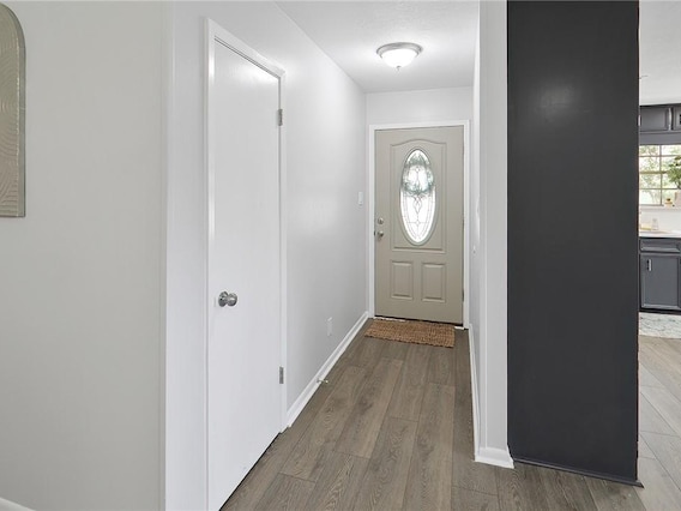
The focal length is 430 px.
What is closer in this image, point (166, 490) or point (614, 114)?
point (166, 490)

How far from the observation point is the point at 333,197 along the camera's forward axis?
3541 mm

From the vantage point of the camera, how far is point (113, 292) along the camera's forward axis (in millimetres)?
1533

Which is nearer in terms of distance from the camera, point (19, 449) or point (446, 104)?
point (19, 449)

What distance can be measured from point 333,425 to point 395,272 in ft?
8.13

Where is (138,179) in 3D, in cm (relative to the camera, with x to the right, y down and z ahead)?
(-69, -26, 147)

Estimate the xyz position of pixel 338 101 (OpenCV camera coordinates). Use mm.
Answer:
(-16, -1292, 3633)

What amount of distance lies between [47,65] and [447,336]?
144 inches

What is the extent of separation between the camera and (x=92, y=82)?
4.99 feet

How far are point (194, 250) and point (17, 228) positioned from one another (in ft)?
2.44

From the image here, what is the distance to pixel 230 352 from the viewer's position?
188 cm

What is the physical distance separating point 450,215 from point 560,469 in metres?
2.84

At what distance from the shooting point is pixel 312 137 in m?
2.97

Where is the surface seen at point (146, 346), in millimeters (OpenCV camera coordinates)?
(-671, 314, 1491)

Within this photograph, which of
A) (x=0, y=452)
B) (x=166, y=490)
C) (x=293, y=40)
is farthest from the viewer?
(x=293, y=40)

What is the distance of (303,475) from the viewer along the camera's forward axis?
2037 mm

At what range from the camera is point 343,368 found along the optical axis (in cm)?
340

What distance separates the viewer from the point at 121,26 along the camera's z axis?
1479 millimetres

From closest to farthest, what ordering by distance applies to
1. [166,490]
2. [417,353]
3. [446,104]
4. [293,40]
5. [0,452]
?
[166,490] → [0,452] → [293,40] → [417,353] → [446,104]

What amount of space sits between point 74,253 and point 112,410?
1.94ft

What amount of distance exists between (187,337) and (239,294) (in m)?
0.40

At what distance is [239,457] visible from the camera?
1.96 m

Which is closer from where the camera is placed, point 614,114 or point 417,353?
point 614,114
